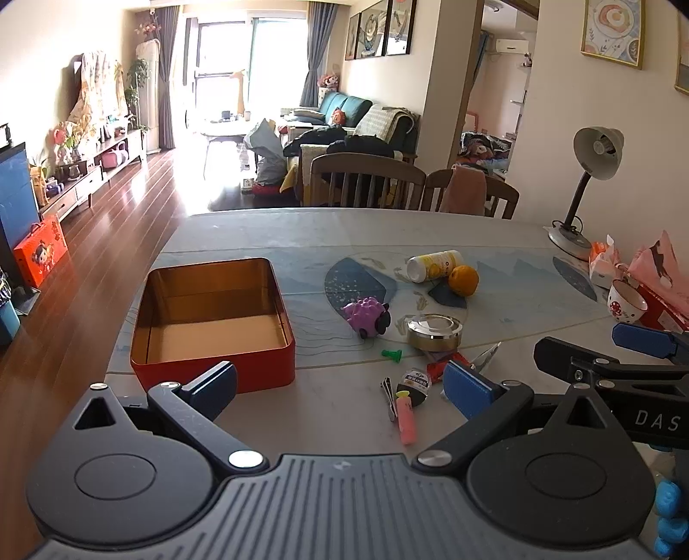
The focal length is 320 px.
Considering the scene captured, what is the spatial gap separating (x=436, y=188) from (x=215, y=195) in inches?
84.54

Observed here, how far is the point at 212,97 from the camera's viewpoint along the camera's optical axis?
12.969ft

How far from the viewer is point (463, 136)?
3.400 m

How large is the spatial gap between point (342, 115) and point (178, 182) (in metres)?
1.830

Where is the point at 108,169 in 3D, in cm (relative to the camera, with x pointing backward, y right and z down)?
(-274.1, -258.8, -131.4)

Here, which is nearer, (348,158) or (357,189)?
(348,158)

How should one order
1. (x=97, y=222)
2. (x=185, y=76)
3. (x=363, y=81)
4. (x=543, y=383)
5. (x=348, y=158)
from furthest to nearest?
(x=185, y=76), (x=363, y=81), (x=97, y=222), (x=348, y=158), (x=543, y=383)

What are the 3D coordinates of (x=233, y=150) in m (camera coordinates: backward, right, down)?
(-3.211, -1.187, -1.516)

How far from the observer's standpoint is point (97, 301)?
56.09 inches

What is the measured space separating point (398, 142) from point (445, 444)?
235.3cm

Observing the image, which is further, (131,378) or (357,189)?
(357,189)

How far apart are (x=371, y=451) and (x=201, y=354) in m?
0.235

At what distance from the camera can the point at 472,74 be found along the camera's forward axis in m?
1.845

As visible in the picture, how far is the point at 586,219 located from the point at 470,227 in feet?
1.880

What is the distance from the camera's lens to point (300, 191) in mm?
2153

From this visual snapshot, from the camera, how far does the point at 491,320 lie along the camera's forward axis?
491 millimetres

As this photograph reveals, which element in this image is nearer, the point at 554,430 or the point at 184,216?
the point at 554,430

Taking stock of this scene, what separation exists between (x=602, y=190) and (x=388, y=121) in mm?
1607

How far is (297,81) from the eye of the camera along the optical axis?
4.106 metres

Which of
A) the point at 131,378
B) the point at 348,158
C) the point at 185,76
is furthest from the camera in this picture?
the point at 185,76

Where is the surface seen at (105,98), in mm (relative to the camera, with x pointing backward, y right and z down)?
(-2425, -2649, -2125)

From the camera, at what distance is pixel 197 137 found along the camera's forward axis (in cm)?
417.6

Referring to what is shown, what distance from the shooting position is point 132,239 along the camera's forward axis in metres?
1.957
